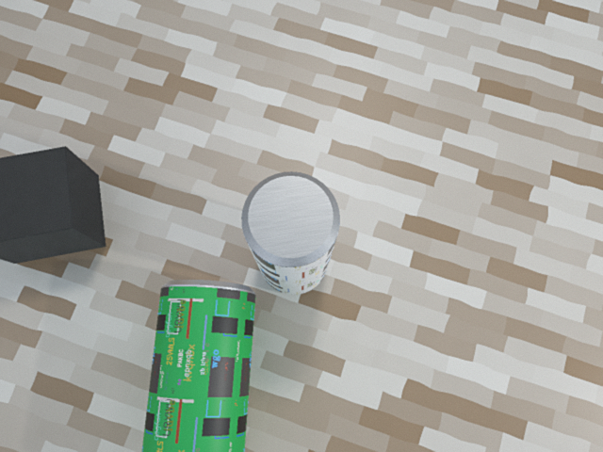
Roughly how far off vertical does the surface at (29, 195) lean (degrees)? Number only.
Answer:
90
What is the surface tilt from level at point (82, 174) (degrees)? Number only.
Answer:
90
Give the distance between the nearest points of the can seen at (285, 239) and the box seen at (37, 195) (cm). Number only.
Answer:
12.1
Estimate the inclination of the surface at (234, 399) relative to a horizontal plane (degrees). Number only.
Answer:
52
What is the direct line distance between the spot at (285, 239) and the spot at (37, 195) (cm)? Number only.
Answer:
19.2
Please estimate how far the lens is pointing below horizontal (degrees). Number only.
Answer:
76
